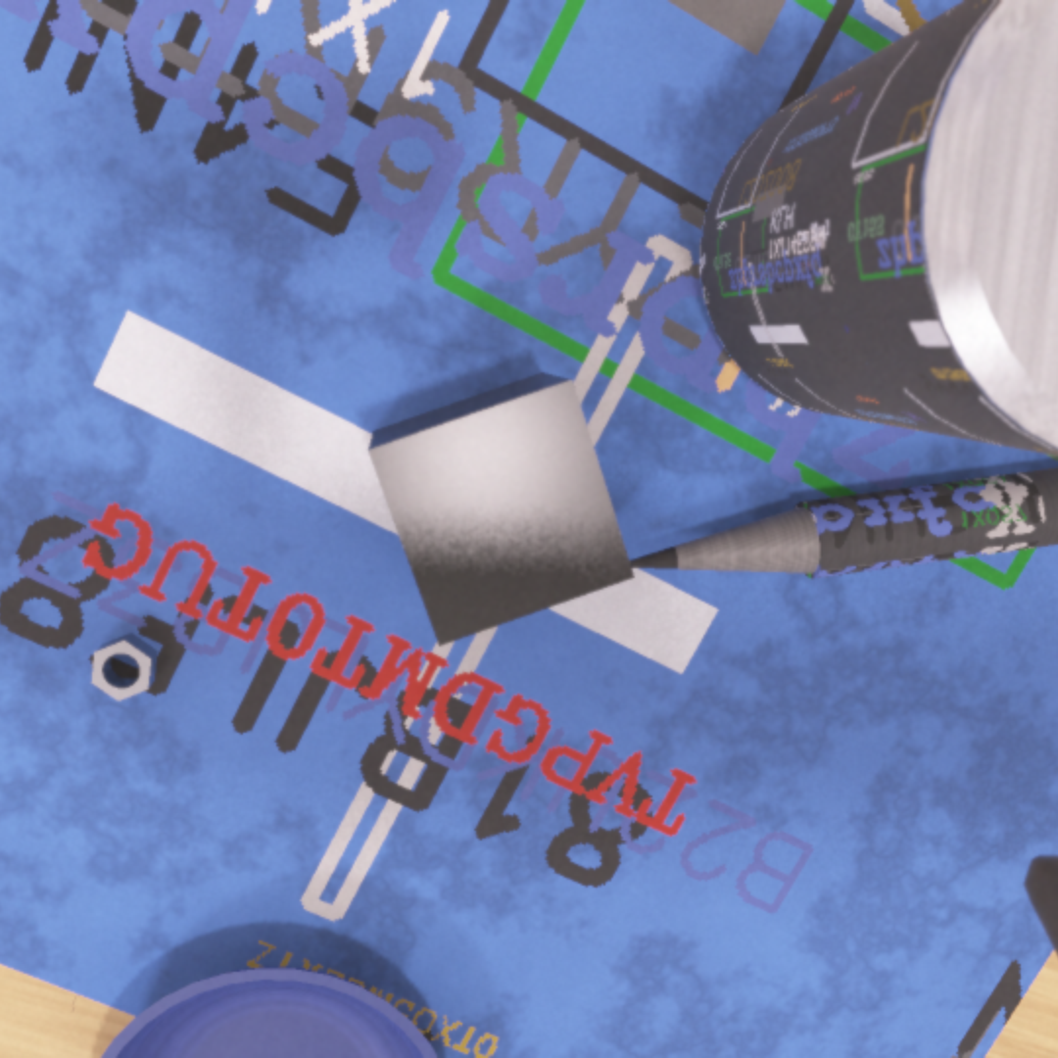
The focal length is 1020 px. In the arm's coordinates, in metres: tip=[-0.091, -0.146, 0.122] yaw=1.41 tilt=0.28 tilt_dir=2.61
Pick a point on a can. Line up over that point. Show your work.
Can: at (980, 234)
Where the gripper would land: (447, 603)
Error right in the image ≈ 0.065 m
Error up in the image ≈ 0.066 m
Image right, in the arm's axes = (cos(yaw), sin(yaw)) = (cos(1.41), sin(1.41)) = (0.160, 0.987)
Image up, in the arm's axes = (-sin(yaw), cos(yaw)) = (-0.987, 0.160)
Move = error right × image right + error up × image up = 0.065 × (0.160, 0.987) + 0.066 × (-0.987, 0.160) = (-0.055, 0.075) m
Target = tip + move = (-0.091, -0.146) + (-0.055, 0.075) = (-0.146, -0.071) m
Distance to move = √((-0.055)² + 0.075²) = 0.093 m
Lined up already (within 0.02 m)? 0.093 ≥ 0.02, so no
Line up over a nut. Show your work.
Nut: at (112, 678)
Where the gripper would land: (447, 603)
Error right in the image ≈ -0.076 m
Error up in the image ≈ -0.029 m
Image right, in the arm's axes = (cos(yaw), sin(yaw)) = (cos(1.41), sin(1.41)) = (0.160, 0.987)
Image up, in the arm's axes = (-sin(yaw), cos(yaw)) = (-0.987, 0.160)
Move = error right × image right + error up × image up = -0.076 × (0.160, 0.987) + (-0.029) × (-0.987, 0.160) = (0.016, -0.080) m
Target = tip + move = (-0.091, -0.146) + (0.016, -0.080) = (-0.075, -0.226) m
Distance to move = √(0.016² + (-0.080)²) = 0.082 m
Lined up already (within 0.02 m)? 0.082 ≥ 0.02, so no
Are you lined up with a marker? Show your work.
Marker: at (933, 524)
Where the gripper would land: (447, 603)
Error right in the image ≈ 0.113 m
Error up in the image ≈ 0.012 m
Image right, in the arm's axes = (cos(yaw), sin(yaw)) = (cos(1.41), sin(1.41)) = (0.160, 0.987)
Image up, in the arm's axes = (-sin(yaw), cos(yaw)) = (-0.987, 0.160)
Move = error right × image right + error up × image up = 0.113 × (0.160, 0.987) + 0.012 × (-0.987, 0.160) = (0.006, 0.113) m
Target = tip + move = (-0.091, -0.146) + (0.006, 0.113) = (-0.085, -0.033) m
Distance to move = √(0.006² + 0.113²) = 0.113 m
Lined up (within 0.02 m)? 0.113 ≥ 0.02, so no
